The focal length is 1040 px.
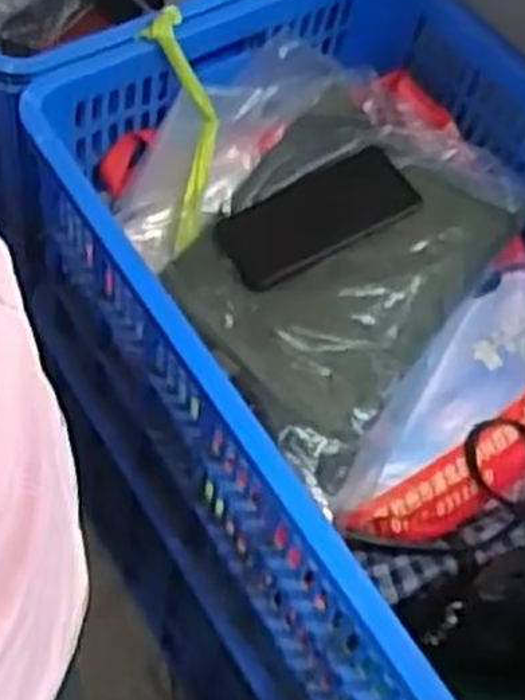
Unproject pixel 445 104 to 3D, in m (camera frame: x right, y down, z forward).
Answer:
(0.172, -0.230, 0.969)

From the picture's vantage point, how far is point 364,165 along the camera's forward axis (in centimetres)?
91.1

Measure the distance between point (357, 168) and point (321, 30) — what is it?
0.144m

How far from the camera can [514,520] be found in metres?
0.904

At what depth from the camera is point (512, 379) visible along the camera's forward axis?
90.6 cm

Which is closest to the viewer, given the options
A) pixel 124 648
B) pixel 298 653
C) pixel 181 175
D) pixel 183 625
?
pixel 298 653

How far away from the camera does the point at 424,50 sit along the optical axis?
0.957 m

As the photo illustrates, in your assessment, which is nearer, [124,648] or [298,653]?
[298,653]

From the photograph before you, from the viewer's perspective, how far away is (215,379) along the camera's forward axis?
2.342ft

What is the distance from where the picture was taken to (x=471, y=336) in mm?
918

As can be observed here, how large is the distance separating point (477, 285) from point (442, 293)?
76 mm

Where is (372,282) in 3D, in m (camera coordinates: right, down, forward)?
(0.089, -0.056, 0.865)

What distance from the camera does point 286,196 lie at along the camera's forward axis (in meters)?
0.897

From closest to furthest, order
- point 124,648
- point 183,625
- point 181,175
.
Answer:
1. point 181,175
2. point 183,625
3. point 124,648

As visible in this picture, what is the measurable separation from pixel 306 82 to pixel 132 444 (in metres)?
0.370

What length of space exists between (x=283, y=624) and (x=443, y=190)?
37.0 cm

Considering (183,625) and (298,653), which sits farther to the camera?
(183,625)

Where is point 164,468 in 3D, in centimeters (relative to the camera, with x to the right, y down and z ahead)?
(-8.2, 9.5, 89.2)

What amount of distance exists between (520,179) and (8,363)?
2.593 ft

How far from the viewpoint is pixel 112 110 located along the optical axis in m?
0.887

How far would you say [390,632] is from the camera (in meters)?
0.648

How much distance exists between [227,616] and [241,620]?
2.1 cm
